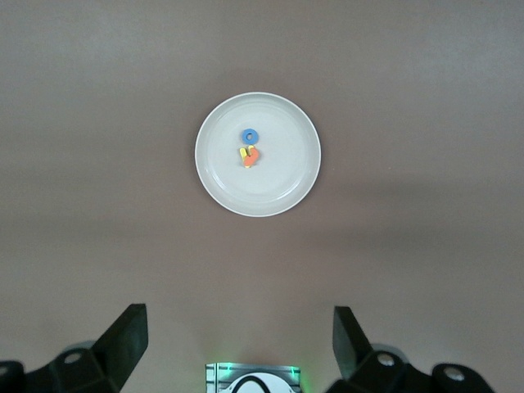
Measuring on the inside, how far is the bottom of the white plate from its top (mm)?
Approx. 17mm.
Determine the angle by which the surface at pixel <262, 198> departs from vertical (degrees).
Approx. 72 degrees.
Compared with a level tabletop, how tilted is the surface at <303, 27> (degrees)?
Approx. 0 degrees.
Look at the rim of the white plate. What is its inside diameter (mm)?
Approx. 188mm.
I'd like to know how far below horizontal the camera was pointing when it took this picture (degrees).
Approx. 73 degrees.
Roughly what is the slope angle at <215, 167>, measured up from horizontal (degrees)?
Approx. 14 degrees.
